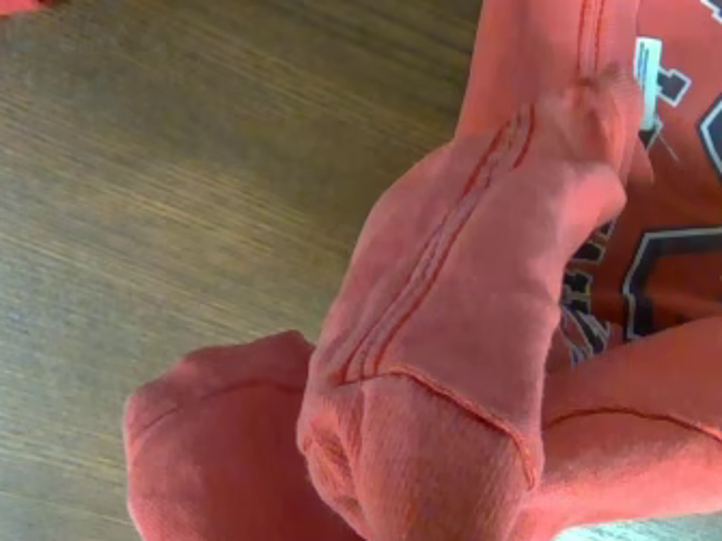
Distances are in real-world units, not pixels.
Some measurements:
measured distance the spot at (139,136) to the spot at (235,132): 3.2 centimeters
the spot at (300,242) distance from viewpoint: 25.7 centimeters
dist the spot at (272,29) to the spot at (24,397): 15.6 centimeters
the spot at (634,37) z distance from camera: 23.4 centimeters
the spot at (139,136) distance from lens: 24.8 centimeters
